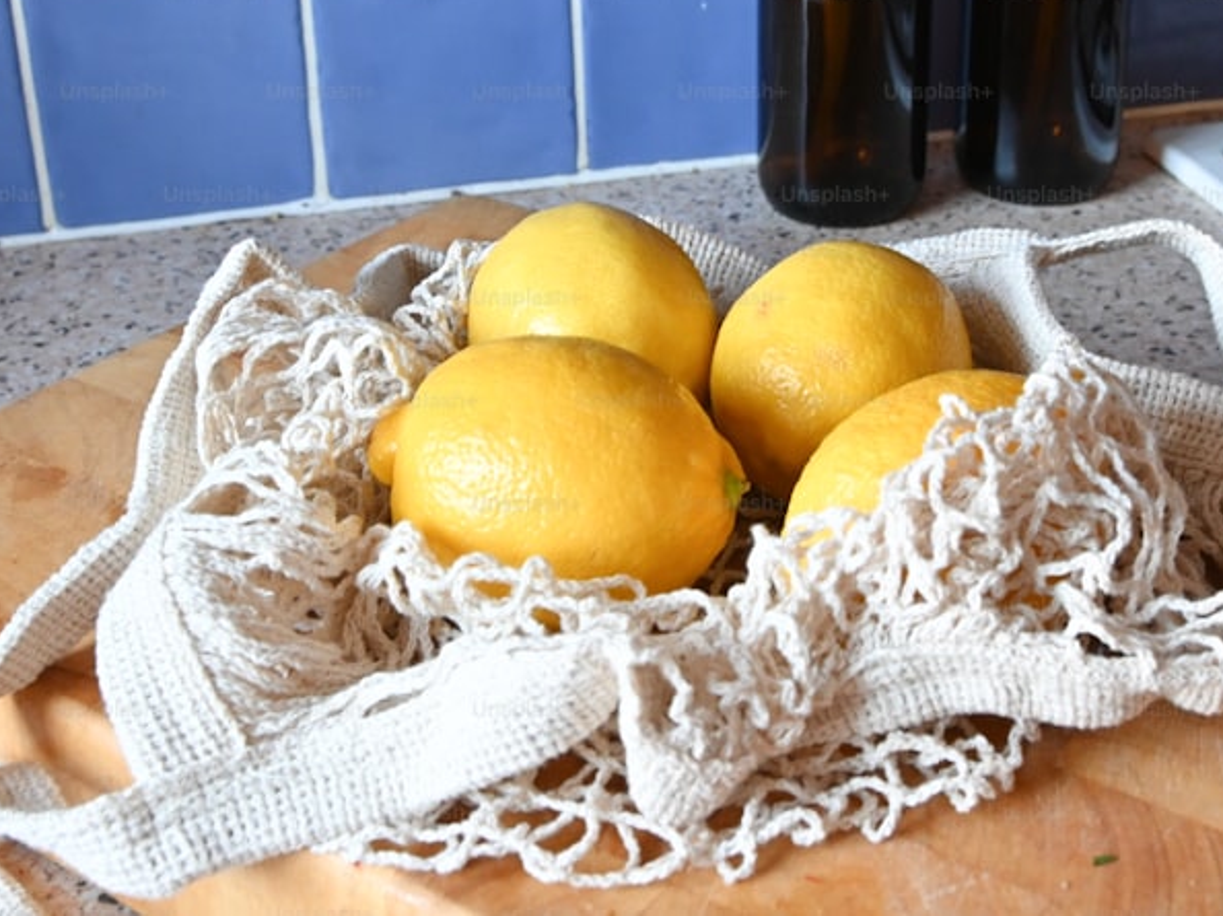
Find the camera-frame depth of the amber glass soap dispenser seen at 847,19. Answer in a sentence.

The amber glass soap dispenser seen at 847,19 appears at a camera distance of 41.4 in.

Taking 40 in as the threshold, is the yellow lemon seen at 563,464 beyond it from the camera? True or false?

False

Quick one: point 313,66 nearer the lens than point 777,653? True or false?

False

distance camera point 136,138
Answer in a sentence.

The distance from the camera to point 136,138 comes out to 42.5 in.

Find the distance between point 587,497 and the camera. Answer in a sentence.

From where the picture was taken, point 587,497 is about 30.3 in away.

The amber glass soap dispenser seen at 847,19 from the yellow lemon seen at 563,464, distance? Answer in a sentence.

The segment joining the amber glass soap dispenser seen at 847,19 and the yellow lemon seen at 563,464 has a length of 12.9 in.

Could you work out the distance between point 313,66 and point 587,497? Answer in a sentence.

Between point 313,66 and point 587,497, the distance is 14.4 in.

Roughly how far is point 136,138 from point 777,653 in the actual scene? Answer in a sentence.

The vector from point 136,138 to point 777,653 has a length of 17.3 in.

